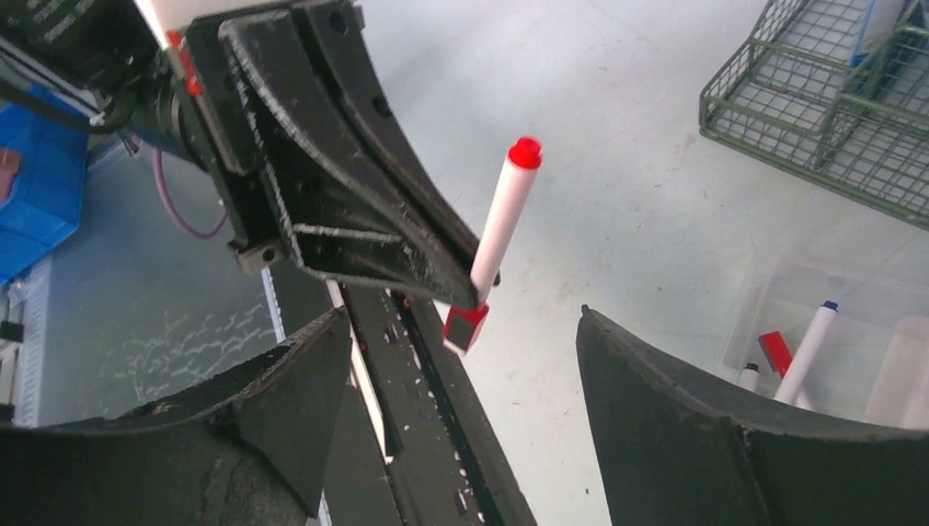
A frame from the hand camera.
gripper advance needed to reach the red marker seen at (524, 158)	21 millimeters.
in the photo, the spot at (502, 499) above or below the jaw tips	Below.
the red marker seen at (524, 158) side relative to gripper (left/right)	Right.
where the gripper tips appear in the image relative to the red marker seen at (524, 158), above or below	Below.
